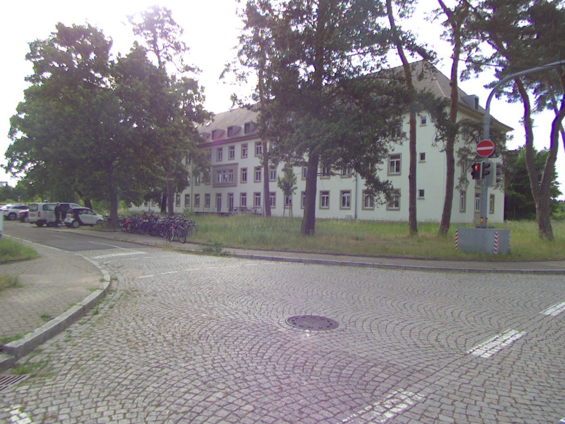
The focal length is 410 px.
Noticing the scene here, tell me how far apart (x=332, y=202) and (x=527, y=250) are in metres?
32.8

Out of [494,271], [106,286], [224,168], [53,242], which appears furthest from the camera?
[224,168]

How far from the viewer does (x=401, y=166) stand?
43628 millimetres

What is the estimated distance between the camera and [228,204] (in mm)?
62847

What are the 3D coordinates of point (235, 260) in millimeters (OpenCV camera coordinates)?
(-1450, 1434, 12522)

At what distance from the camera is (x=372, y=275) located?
1037cm

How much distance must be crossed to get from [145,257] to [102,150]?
656 inches

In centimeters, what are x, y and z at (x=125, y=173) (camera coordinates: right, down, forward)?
(-1002, -239, 2558)

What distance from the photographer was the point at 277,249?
15.7m

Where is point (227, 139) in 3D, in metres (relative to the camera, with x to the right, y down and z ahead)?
(-8.41, -10.58, 62.20)

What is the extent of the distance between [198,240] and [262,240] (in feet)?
10.4

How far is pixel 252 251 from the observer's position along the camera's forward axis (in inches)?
594

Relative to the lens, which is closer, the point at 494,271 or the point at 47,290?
the point at 47,290

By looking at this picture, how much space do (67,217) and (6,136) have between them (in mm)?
25970

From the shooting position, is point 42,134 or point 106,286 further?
point 42,134

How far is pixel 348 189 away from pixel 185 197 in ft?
109

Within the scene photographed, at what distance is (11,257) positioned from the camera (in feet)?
36.5

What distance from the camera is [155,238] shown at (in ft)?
66.8

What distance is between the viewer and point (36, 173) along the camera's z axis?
140ft

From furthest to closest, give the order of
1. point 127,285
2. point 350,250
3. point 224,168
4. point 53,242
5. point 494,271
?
point 224,168
point 53,242
point 350,250
point 494,271
point 127,285

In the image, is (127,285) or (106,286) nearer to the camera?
(106,286)

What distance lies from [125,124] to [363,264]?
19465mm

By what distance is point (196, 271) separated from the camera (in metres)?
10.0
